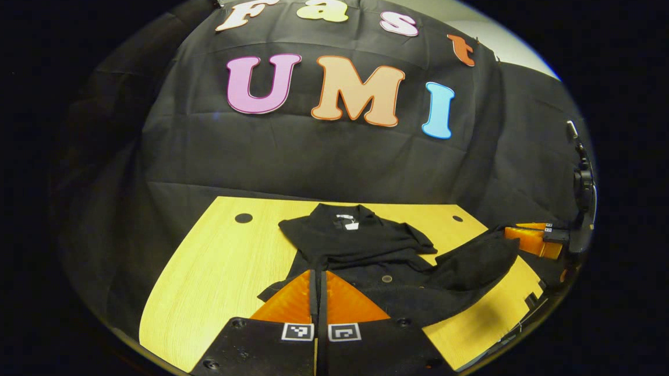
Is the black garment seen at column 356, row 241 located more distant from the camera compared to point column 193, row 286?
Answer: Yes.
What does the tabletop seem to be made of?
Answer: Light wood or wood laminate.
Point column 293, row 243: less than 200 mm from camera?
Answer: No.
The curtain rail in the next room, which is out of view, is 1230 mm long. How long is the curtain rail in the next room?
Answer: 1230 mm
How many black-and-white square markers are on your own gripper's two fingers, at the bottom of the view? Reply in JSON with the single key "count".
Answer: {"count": 2}
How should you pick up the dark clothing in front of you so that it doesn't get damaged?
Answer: Pinch the fabric gently, without yanking.
